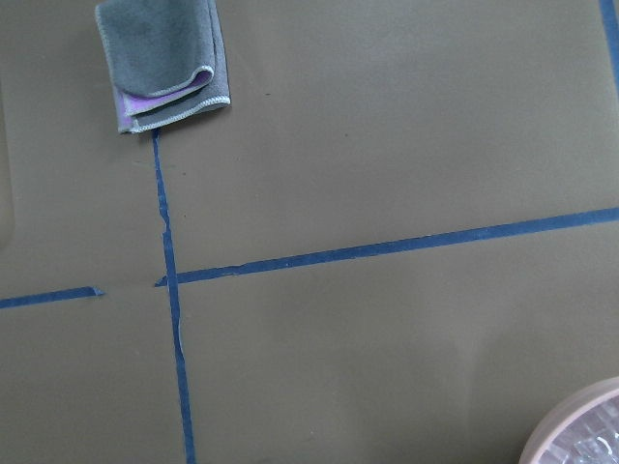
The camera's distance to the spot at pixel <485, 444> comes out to 35 centimeters.
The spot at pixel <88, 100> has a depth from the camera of 46 centimeters.
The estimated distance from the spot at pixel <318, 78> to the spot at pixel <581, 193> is 24 centimeters.
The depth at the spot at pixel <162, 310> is 43 centimeters.
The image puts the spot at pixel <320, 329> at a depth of 39 centimeters.
